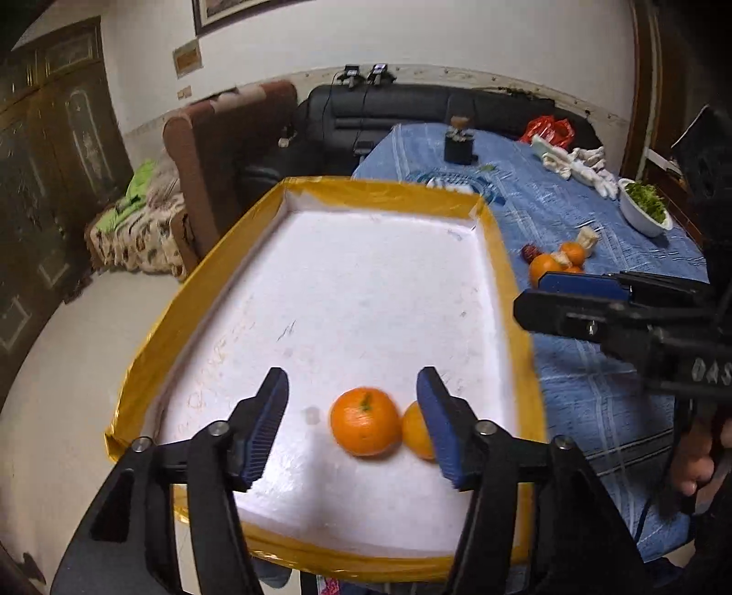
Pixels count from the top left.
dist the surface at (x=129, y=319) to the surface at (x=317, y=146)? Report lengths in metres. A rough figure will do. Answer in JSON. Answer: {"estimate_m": 1.5}
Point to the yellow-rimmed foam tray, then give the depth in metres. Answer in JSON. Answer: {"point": [499, 256], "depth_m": 0.2}
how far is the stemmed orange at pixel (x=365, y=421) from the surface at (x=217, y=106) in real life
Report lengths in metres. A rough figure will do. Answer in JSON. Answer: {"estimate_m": 1.3}
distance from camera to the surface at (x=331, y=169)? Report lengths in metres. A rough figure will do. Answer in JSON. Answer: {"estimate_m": 1.4}
